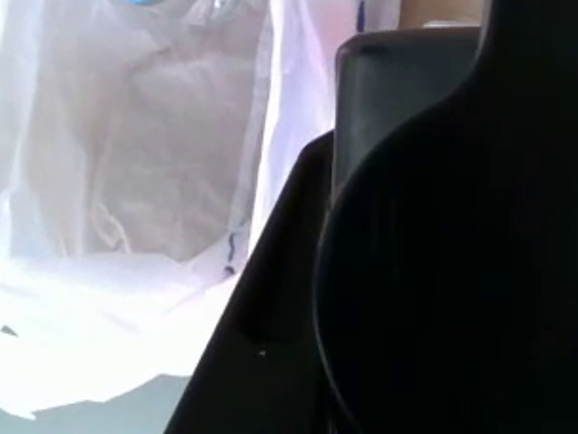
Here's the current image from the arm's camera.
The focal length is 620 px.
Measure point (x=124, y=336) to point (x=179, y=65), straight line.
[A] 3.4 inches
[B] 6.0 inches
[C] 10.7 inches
B
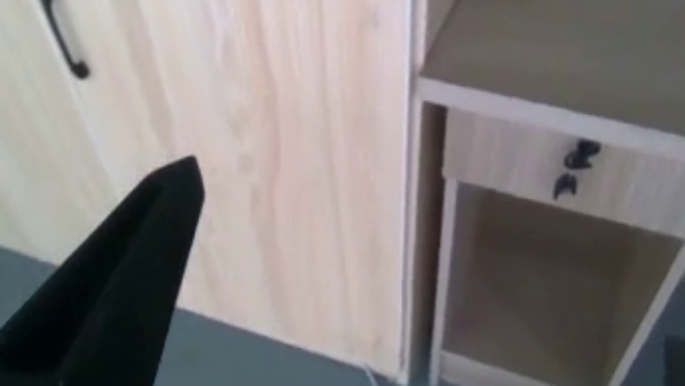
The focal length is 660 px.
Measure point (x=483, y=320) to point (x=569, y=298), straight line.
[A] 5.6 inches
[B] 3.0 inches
A
